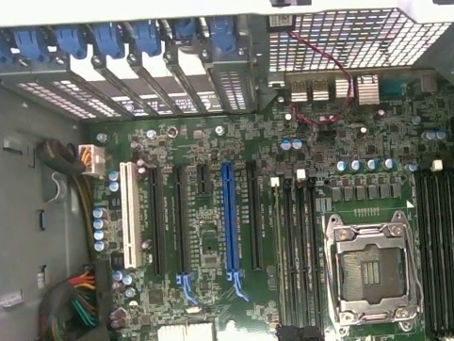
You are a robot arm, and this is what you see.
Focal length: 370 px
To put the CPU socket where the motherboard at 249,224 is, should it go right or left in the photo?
left
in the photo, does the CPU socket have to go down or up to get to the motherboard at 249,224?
up
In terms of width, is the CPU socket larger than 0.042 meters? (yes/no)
Yes.
